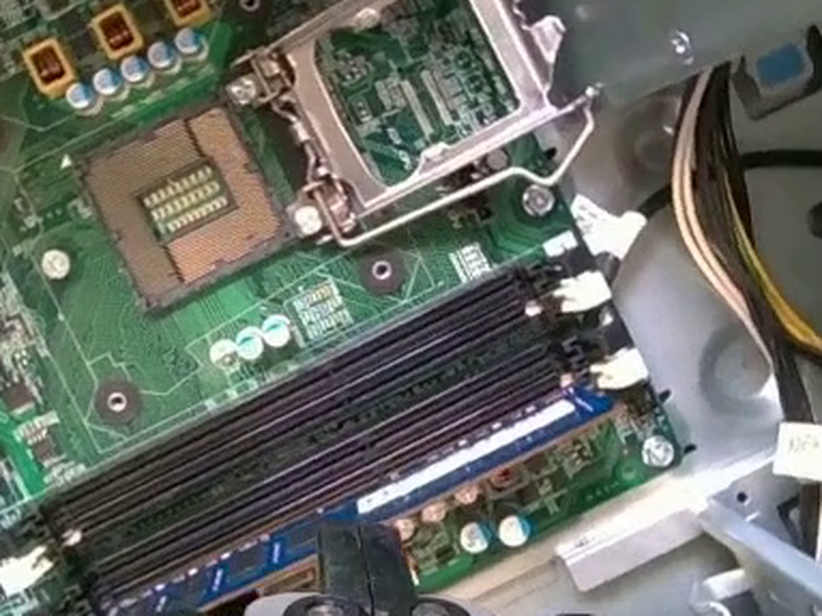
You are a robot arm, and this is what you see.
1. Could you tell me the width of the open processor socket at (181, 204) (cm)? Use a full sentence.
The true width of the open processor socket at (181, 204) is 3.9 centimetres.
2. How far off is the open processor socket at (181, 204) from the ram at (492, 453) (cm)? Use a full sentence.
A string stretched from the ram at (492, 453) to the open processor socket at (181, 204) would measure 9.6 centimetres.
